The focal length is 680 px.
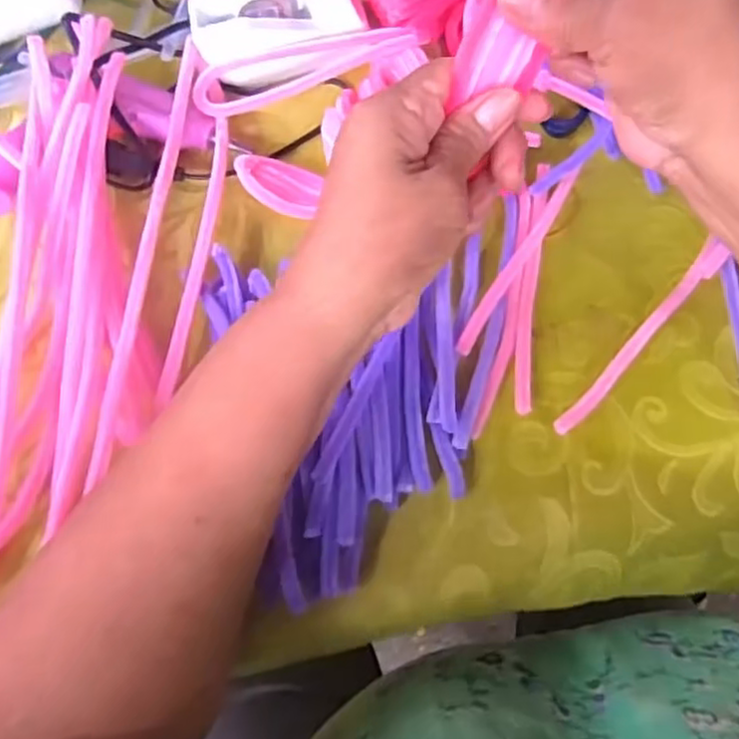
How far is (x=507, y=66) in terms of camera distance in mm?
255

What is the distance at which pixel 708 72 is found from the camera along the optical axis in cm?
19.9

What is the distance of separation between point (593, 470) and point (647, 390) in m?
0.05

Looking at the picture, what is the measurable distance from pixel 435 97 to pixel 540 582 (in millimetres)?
209

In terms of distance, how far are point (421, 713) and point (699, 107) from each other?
0.26 metres

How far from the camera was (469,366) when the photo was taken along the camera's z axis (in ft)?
1.08

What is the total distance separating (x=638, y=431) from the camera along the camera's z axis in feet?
1.00

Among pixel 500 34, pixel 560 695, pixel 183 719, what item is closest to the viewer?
pixel 500 34

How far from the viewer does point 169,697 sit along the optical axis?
27.9 cm

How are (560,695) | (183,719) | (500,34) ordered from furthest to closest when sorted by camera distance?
(560,695) > (183,719) > (500,34)

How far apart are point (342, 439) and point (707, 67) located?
0.22m

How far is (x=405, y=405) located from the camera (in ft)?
1.07

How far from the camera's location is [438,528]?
31.4cm

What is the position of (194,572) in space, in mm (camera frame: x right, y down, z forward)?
(-59, 69, 266)

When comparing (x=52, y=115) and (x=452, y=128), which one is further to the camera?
(x=52, y=115)

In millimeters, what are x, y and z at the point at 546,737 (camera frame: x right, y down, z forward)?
(74, 147, 293)

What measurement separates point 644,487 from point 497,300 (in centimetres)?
11.1

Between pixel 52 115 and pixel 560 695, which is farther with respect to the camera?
pixel 52 115

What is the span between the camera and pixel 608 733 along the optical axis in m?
0.29

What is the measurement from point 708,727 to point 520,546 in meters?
0.09

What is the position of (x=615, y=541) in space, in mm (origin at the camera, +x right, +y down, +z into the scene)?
(108, 73, 297)

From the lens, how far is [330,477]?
1.046 feet

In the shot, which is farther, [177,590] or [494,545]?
[494,545]
